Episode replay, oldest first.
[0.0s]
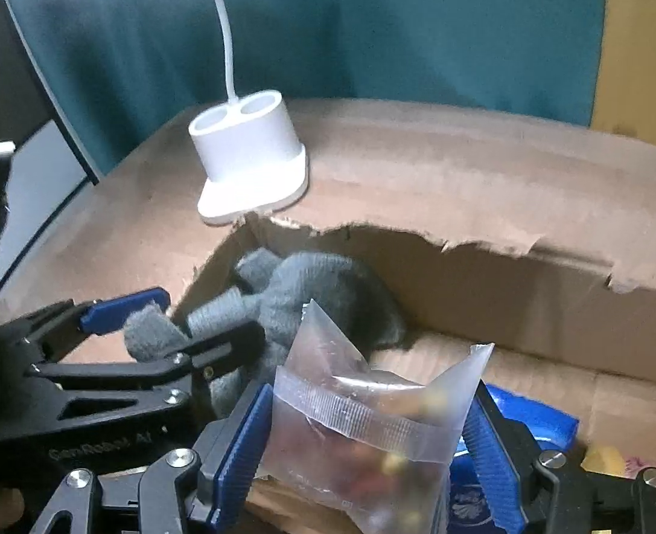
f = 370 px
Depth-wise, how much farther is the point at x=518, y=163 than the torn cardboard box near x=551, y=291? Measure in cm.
15.1
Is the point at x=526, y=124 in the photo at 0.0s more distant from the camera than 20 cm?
yes
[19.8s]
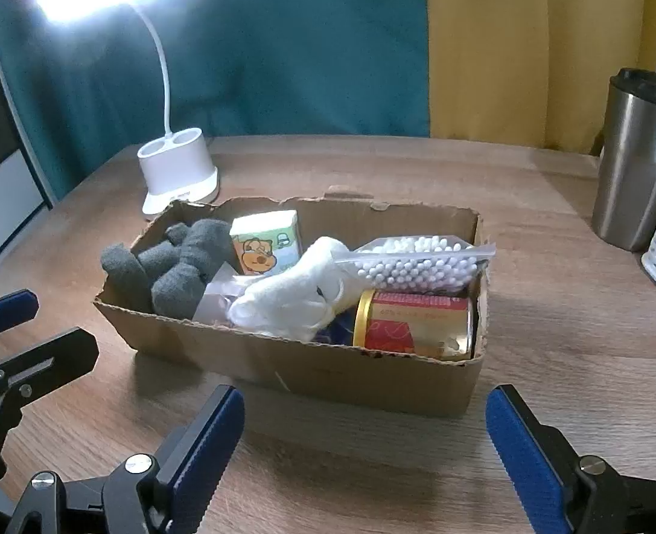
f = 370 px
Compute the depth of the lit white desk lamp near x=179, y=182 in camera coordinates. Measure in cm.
44.6
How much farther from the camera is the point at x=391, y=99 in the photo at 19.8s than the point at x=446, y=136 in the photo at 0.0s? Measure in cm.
14.1
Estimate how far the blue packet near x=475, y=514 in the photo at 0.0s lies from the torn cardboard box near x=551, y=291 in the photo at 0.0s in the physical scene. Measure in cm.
9.6
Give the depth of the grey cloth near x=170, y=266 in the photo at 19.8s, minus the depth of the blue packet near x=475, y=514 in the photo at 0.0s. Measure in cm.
16.1
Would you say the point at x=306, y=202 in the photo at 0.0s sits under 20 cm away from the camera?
no
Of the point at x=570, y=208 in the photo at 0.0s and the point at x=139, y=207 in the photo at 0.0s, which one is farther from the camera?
point at x=139, y=207 in the photo at 0.0s
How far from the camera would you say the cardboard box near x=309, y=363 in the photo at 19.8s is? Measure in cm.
18.7
